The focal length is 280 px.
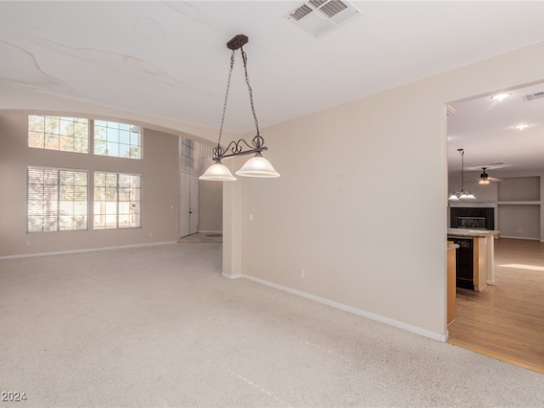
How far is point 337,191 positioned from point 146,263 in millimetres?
4956

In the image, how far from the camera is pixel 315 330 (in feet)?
10.0

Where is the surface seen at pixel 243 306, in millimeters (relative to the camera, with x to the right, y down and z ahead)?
(-379, 1368, 3806)

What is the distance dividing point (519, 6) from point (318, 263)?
318cm

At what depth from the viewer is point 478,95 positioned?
2.59 meters

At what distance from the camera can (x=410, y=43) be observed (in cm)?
229

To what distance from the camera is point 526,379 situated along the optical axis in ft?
7.04

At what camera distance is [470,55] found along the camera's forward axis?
2.47 meters

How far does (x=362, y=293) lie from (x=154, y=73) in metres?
3.39

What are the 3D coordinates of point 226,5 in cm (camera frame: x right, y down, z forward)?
(-30, -131, 188)

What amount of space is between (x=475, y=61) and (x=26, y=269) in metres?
8.09

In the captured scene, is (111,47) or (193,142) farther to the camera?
(193,142)

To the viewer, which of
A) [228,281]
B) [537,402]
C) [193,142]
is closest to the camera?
[537,402]

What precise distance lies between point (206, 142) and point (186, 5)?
3200 mm

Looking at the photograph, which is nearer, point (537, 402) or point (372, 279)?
point (537, 402)

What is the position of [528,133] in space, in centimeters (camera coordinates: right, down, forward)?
(472, -130, 512)

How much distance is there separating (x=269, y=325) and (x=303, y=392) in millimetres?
1181

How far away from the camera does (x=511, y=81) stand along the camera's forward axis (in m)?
2.38

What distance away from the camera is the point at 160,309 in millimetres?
3704

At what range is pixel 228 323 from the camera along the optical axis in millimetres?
3238

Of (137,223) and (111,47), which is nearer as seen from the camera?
(111,47)

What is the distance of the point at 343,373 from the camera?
88.8 inches

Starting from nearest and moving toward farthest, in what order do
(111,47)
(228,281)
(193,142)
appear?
(111,47)
(228,281)
(193,142)
